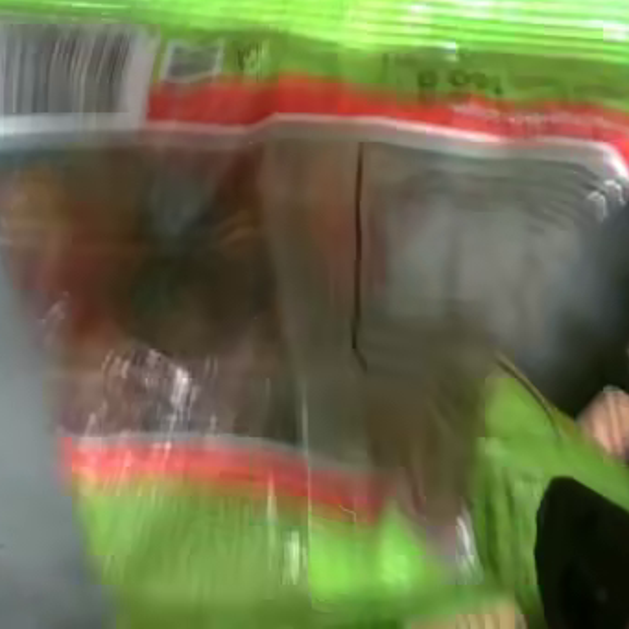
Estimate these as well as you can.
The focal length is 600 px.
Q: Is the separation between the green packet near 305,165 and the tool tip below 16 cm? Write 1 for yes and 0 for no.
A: 1
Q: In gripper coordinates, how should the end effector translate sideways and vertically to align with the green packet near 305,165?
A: right: 1.2 cm / up: 4.2 cm
